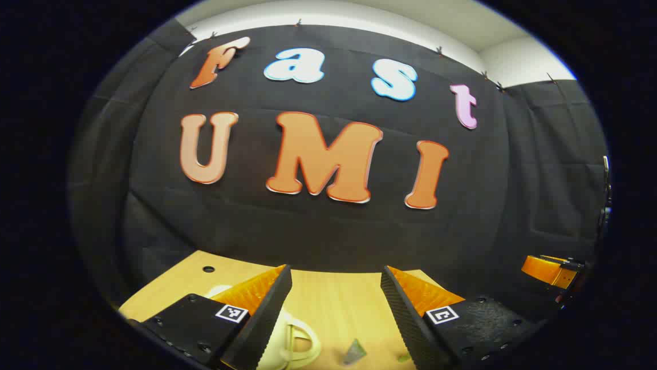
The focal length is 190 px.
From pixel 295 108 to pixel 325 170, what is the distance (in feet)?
0.869

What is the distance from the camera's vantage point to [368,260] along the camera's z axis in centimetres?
68.6

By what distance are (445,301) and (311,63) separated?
77.0cm

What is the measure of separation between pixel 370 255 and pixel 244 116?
30.46 inches

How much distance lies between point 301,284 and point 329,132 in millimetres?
657

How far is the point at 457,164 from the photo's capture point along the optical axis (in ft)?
2.093

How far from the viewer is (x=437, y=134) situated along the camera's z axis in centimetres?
60.9

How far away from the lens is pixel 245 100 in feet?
1.797

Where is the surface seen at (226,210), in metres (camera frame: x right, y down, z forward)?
(-0.404, 0.112, 0.632)

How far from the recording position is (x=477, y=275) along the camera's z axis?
68.5 centimetres

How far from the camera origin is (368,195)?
0.639 meters

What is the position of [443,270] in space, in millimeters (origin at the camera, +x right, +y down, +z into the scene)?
(572, 488, 686)

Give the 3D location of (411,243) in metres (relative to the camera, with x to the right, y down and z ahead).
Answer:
(0.344, 0.276, 0.668)

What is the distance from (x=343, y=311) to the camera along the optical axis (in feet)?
1.570

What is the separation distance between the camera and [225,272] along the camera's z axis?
0.583 m

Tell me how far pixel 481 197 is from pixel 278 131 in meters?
0.957

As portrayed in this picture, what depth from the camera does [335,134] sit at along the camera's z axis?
590 millimetres

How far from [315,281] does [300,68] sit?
0.951 m
